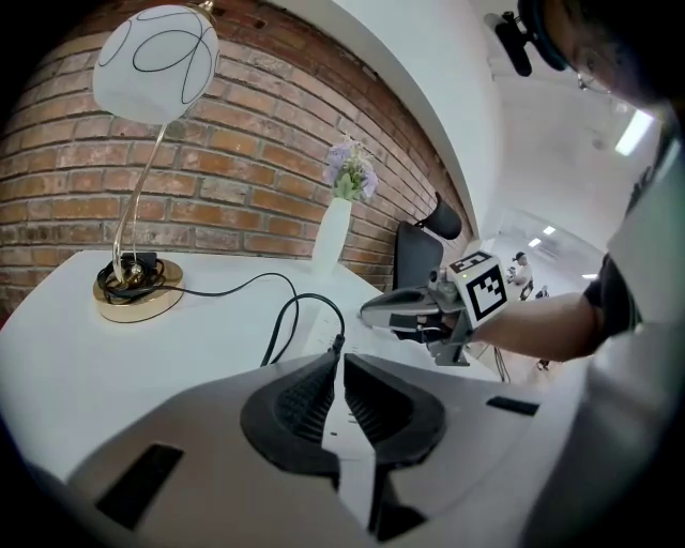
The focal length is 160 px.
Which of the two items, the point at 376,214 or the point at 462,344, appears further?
the point at 376,214

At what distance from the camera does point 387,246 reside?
2.637 feet

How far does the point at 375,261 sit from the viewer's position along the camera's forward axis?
0.794 meters

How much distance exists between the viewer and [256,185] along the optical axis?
1.145 feet

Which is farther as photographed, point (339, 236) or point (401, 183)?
point (401, 183)

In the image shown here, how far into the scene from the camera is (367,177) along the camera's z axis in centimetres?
33.1

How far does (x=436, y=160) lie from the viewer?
29.14 inches

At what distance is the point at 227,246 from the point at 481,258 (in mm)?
521

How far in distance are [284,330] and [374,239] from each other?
0.591m

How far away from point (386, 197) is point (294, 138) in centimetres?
43.6

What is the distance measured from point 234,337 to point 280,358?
0.215 ft

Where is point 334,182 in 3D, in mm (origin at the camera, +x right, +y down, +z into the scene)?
(-19, -215, 351)

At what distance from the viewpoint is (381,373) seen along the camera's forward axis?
2.89 inches

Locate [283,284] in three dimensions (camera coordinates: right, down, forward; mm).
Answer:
(-129, 22, 342)

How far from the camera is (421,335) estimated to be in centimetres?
21.5

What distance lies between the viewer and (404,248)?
0.677 meters

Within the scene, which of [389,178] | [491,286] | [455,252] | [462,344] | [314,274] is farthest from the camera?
[455,252]

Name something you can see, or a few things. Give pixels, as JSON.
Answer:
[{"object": "plug", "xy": [337, 346]}]
